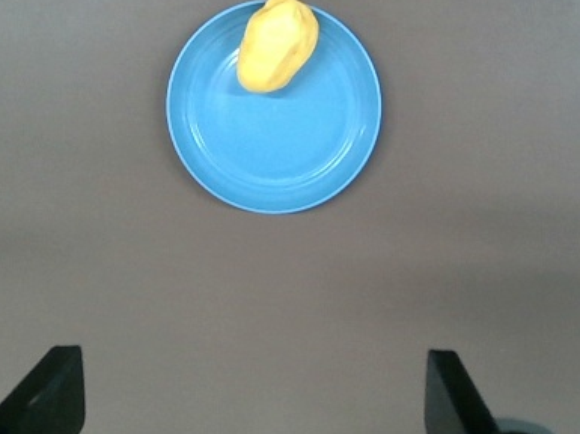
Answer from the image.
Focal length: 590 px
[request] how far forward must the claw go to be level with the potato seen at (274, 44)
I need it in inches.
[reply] 13.7 in
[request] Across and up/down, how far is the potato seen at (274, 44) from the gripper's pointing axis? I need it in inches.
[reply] 0.3 in left, 4.3 in up
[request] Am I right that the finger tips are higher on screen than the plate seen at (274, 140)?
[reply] no
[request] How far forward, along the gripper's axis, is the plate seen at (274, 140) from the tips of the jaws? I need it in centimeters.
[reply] 40.3 cm
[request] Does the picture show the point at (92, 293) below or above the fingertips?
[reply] above
